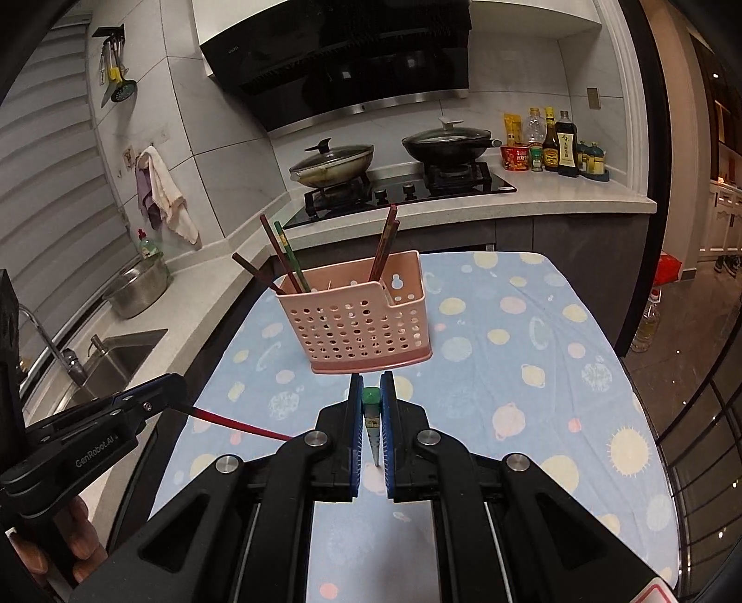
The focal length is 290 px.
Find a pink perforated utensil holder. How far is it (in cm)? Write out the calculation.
Position in the image: (354, 325)
Edges: (293, 328), (424, 305)
Apparent size = √((424 − 293)² + (328 − 305)²) = 133 px
Physical size ≈ 17.9 cm
Distance = focal length × physical size ÷ apparent size = 290 × 17.9 ÷ 133 = 39.0 cm
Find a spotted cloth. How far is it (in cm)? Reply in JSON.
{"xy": [521, 371], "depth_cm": 34.8}
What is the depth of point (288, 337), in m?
0.52
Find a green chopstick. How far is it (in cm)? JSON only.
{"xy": [282, 235], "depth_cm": 37.8}
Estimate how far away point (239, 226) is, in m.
0.91
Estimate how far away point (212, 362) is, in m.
0.55
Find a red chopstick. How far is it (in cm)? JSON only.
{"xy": [282, 258], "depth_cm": 36.8}
